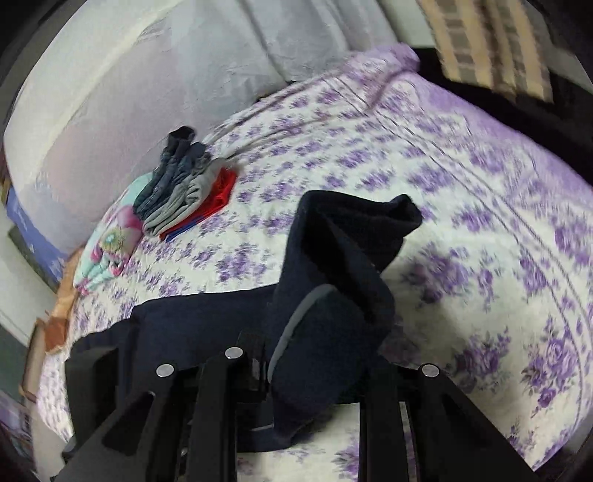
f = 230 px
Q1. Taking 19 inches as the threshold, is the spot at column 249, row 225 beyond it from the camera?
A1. nope

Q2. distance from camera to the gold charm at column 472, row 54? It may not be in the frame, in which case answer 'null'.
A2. null

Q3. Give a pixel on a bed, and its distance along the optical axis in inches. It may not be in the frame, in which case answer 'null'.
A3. column 482, row 223, 7.6 inches

